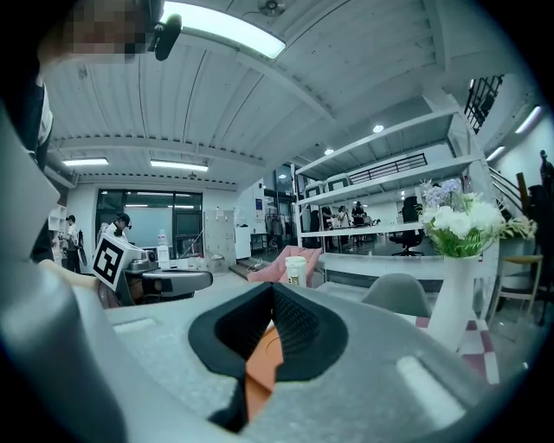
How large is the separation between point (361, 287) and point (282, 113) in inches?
112.01

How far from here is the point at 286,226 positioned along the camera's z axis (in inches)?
238.41

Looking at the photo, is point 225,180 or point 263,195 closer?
point 225,180

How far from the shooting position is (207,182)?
4129 mm

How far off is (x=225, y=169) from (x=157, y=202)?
253.4 cm

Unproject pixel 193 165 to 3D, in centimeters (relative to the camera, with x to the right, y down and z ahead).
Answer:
(-170.5, -111.8, 238.3)

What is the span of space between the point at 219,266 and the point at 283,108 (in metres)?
4.087

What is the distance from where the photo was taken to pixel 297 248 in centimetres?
165.0

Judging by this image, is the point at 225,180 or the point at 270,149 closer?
the point at 270,149

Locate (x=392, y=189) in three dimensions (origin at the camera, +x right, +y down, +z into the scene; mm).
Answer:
(1434, -351, 1251)

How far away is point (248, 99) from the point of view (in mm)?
1462

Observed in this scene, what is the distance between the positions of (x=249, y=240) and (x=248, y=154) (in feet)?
8.980

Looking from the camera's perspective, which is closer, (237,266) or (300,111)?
(300,111)

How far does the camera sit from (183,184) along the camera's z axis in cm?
367.1

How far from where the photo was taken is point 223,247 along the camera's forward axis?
150.17 inches

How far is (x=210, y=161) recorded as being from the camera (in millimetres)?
2977

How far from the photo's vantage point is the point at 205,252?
11.501 ft

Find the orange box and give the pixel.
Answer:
(260,365)
